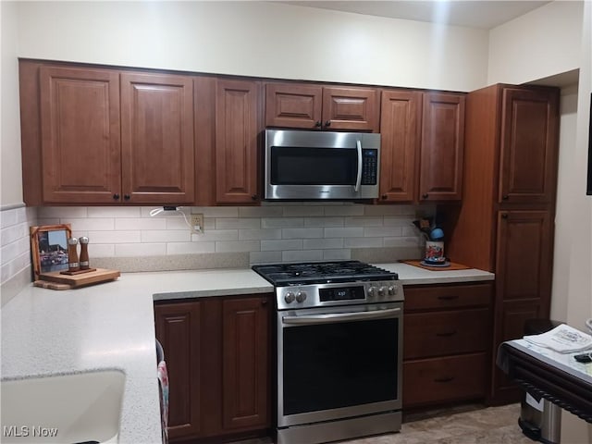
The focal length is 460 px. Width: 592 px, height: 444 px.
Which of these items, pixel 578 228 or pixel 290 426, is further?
pixel 290 426

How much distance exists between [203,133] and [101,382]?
1.71 m

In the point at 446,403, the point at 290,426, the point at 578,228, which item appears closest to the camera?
the point at 578,228

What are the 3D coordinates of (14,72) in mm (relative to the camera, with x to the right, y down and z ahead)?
(-1436, -761, 2357)

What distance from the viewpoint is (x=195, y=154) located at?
2.74 meters

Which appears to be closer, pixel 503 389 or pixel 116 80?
pixel 116 80

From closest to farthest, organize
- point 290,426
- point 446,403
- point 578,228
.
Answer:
point 578,228, point 290,426, point 446,403

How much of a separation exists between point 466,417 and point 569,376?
5.14ft

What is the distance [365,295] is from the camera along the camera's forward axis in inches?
106

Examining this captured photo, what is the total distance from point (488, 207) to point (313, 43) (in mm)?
1553

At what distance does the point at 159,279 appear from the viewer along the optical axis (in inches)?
107

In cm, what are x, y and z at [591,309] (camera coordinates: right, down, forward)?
(137, 40, 214)

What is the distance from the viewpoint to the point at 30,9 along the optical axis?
8.04 ft

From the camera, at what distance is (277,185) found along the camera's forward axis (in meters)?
2.79

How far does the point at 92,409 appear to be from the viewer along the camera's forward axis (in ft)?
4.49

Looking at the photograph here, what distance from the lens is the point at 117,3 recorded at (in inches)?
102

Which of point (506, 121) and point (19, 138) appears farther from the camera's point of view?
point (506, 121)

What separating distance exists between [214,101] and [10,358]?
5.81ft

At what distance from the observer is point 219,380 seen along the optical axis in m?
2.60

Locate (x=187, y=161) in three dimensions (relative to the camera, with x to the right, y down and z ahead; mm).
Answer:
(-640, -357, 2725)

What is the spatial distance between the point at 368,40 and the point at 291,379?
2.20 m

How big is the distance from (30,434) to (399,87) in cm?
277

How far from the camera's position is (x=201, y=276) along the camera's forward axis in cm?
283
